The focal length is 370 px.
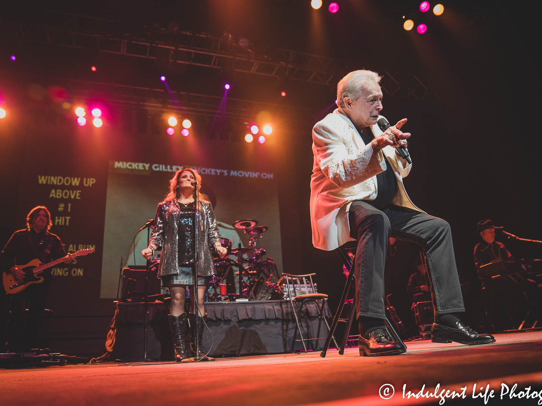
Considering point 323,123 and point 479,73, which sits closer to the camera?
point 323,123

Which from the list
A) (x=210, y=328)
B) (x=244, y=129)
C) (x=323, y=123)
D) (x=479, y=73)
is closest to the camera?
(x=323, y=123)

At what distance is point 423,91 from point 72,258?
24.0 feet

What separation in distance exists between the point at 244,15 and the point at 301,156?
11.9ft

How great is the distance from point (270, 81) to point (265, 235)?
3.25 m

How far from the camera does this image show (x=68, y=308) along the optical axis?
633cm

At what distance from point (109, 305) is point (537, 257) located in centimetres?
709

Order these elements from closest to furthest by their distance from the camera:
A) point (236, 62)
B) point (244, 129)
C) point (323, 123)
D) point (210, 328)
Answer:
1. point (323, 123)
2. point (210, 328)
3. point (236, 62)
4. point (244, 129)

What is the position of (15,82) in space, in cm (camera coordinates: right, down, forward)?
(-483, -227, 703)

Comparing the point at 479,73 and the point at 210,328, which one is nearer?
the point at 210,328

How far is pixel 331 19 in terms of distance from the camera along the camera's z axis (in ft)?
19.3

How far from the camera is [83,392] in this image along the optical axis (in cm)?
69

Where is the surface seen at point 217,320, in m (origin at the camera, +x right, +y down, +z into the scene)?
(-0.62, 1.37, 4.29)

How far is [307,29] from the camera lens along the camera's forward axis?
6.12 m

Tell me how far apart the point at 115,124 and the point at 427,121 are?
6228 millimetres

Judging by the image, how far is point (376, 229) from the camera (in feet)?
5.33

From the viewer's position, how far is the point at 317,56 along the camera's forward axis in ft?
22.6

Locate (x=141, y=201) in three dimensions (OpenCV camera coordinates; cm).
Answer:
(-255, -3, 725)

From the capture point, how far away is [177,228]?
136 inches

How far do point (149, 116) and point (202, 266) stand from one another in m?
5.53

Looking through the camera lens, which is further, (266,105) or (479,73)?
(266,105)

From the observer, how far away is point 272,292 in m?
5.91

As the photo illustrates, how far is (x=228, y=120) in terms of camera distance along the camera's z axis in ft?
27.5
